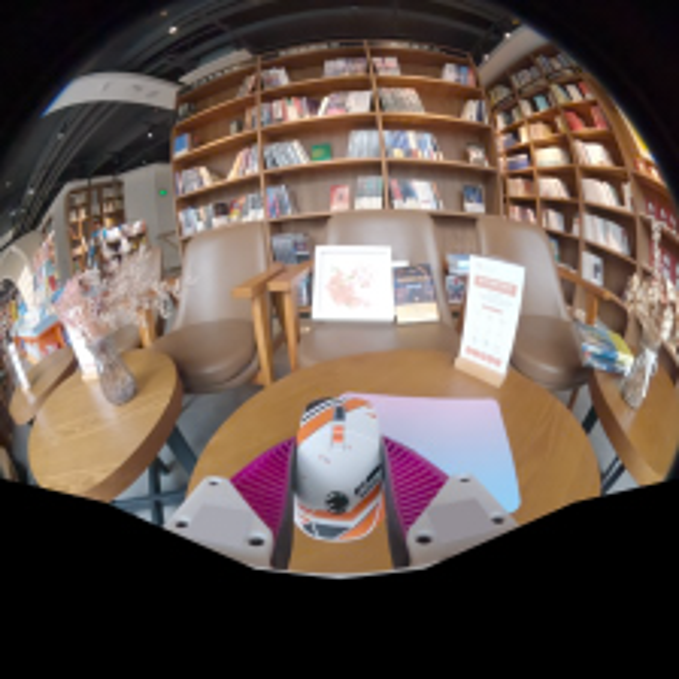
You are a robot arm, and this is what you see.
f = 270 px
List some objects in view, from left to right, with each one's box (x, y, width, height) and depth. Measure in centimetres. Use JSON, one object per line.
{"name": "brown leather chair", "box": [152, 221, 130, 173], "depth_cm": 90.7}
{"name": "round wooden side table", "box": [188, 352, 412, 221], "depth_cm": 19.7}
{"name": "brown leather chair", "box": [285, 209, 173, 158], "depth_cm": 96.4}
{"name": "book", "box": [309, 142, 24, 19], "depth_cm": 164.0}
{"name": "white framed picture", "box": [312, 246, 82, 75], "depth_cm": 94.2}
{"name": "book", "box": [330, 185, 22, 27], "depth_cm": 181.8}
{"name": "pastel gradient mouse pad", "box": [343, 391, 178, 121], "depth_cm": 32.0}
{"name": "book", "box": [394, 264, 46, 60], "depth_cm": 91.8}
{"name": "white sign stand", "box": [455, 255, 69, 133], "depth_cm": 37.2}
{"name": "book", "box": [464, 185, 21, 27], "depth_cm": 159.4}
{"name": "brown leather chair", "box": [476, 215, 112, 176], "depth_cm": 70.6}

